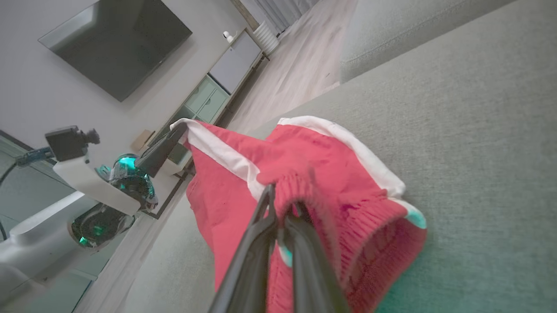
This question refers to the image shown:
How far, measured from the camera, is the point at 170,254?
1.306 feet

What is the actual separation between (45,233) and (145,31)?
103.61 inches

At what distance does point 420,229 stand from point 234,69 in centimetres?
270.4

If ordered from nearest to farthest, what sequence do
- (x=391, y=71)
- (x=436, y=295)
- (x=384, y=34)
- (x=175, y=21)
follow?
1. (x=436, y=295)
2. (x=391, y=71)
3. (x=384, y=34)
4. (x=175, y=21)

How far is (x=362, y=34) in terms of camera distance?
1.429 ft

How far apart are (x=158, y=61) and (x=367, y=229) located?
2681mm

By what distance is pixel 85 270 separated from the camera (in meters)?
2.319

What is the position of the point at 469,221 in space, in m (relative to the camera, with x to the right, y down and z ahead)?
(0.102, 0.026, 0.111)

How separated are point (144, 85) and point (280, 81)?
4.496 feet

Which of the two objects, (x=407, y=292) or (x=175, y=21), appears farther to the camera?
(x=175, y=21)

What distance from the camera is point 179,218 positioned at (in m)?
0.483

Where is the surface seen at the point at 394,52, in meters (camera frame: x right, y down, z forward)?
(0.211, -0.223, 0.385)

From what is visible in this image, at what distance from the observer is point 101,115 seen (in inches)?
73.05

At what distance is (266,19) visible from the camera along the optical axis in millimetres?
3409

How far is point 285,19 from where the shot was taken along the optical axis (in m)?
3.423

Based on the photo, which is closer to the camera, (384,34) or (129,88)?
(384,34)

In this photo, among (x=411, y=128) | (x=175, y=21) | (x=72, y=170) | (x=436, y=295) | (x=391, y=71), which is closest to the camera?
(x=436, y=295)

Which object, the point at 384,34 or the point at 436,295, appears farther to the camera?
the point at 384,34

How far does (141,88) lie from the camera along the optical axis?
6.831ft

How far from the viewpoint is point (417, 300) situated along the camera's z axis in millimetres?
108

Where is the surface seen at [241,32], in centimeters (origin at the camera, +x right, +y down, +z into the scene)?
(-45.1, -171.5, 256.5)

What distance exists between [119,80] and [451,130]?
2.509 metres

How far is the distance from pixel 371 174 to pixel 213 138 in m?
0.187
